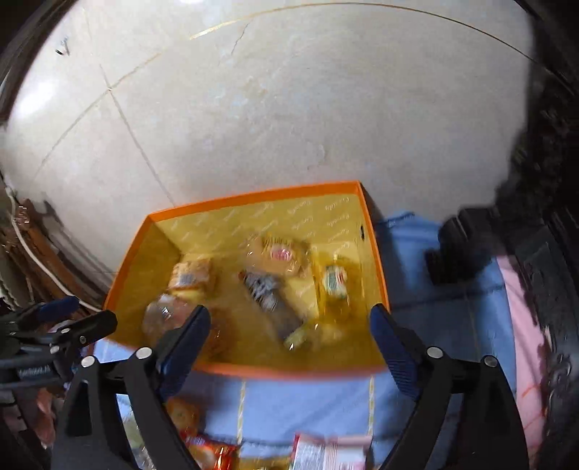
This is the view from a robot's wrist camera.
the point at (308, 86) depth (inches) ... 7
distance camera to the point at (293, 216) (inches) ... 12
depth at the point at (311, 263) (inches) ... 13
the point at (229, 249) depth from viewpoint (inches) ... 15
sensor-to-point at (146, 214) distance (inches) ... 13
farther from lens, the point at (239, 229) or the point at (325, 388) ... point at (239, 229)
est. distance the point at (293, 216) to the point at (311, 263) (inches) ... 3
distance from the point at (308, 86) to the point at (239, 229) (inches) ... 9
